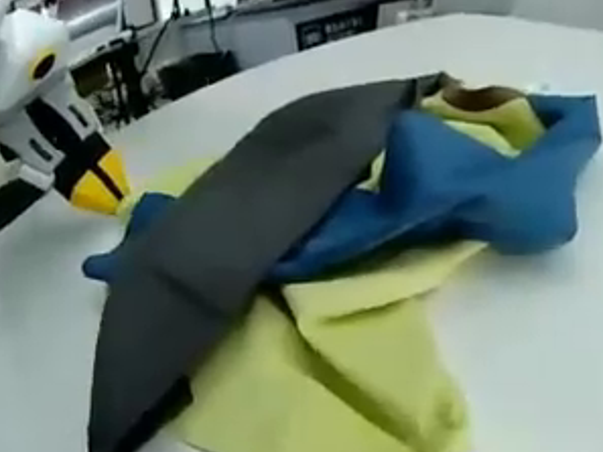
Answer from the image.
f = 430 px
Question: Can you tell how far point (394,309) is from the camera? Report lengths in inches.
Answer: 6.9 inches

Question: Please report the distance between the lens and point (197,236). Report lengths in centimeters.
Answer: 21.8 centimeters

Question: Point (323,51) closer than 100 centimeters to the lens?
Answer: Yes

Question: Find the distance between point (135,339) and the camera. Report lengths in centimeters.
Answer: 18.0 centimeters

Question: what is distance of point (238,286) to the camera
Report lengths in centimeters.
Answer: 19.5 centimeters

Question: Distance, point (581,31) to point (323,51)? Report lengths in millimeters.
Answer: 591 millimeters

